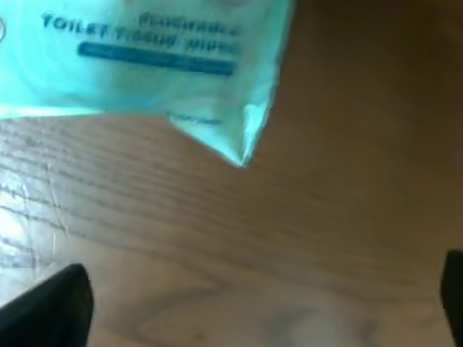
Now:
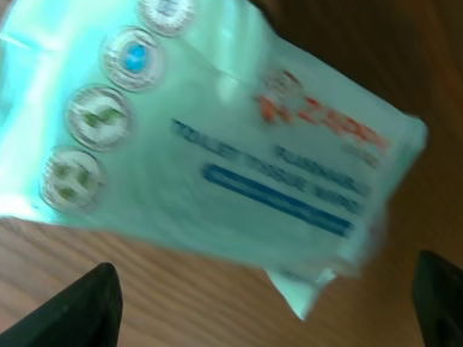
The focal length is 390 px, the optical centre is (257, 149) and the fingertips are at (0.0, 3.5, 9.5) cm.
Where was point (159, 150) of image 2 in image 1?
[32, 40]
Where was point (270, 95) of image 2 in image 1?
out of view
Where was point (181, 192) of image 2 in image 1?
[64, 70]
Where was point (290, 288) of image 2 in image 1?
[206, 135]
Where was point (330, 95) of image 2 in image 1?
out of view
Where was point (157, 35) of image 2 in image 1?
out of view
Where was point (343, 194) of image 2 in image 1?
[216, 39]
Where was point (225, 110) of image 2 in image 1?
out of view
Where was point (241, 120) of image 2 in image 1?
out of view
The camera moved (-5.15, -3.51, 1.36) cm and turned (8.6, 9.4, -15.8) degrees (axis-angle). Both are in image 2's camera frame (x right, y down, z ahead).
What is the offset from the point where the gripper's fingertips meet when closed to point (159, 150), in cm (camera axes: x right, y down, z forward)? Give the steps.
Same point in image 1: (32, 40)
Lens distortion: small
With the camera's turn undone = (32, 40) rotated by (-8.6, -9.4, 15.8) degrees = (-15, 23)
Shift in x = -15 - 159 = -174 px
Pixels from centre = -15 - 257 = -272 px
Depth = (focal length * move right - pixels from centre * move ahead) / shift = (390 * (-5.15) - (-272) * 1.36) / (-174) = (-2008.5 - (-369.92)) / (-174) = -1638.58 / (-174) = 9.4 cm
Right of the camera = (x - centre x) * depth / focal length = (159 - 257) * 9.4 / 390 = -2.4 cm
Down from the camera = (y - centre y) * depth / focal length = (150 - 149) * 9.4 / 390 = 0.0 cm
Offset = (right, down, depth) - fingertips = (-2.4, 0.0, 9.4) - (0.0, 3.5, 9.5) = (-2.4, -3.5, -0.1) cm
Would the fingertips close on that exact spot? no
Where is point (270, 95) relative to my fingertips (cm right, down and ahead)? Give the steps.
Same point in image 1: out of view, so can't triangulate
Depth: about 10.5 cm
Right of the camera = (x - centre x) * depth / focal length = (270 - 257) * 10.5 / 390 = 0.3 cm
Down from the camera = (y - centre y) * depth / focal length = (95 - 149) * 10.5 / 390 = -1.5 cm
Offset = (right, down, depth) - fingertips = (0.3, -1.5, 10.5) - (0.0, 3.5, 9.5) = (0.3, -5.0, 1.0) cm
Would the fingertips close on that exact spot? no
